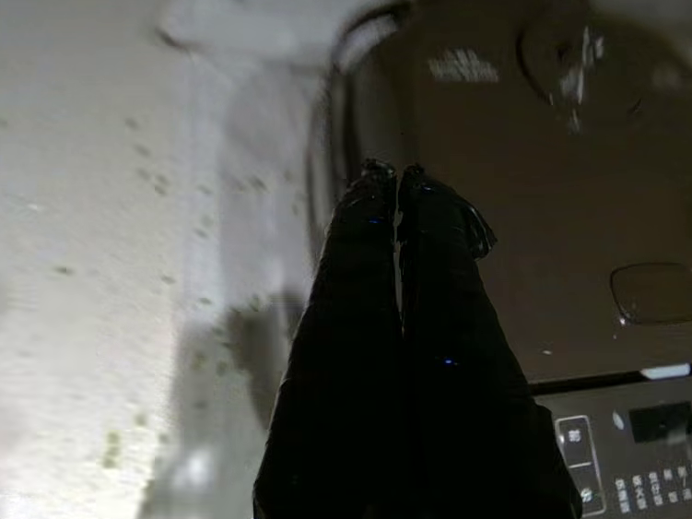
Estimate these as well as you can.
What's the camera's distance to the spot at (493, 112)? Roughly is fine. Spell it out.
Thirty-seven centimetres

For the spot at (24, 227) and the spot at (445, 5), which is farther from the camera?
The spot at (24, 227)

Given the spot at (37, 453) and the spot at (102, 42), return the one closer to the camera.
The spot at (37, 453)

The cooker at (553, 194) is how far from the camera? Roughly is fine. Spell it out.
Thirty-six centimetres

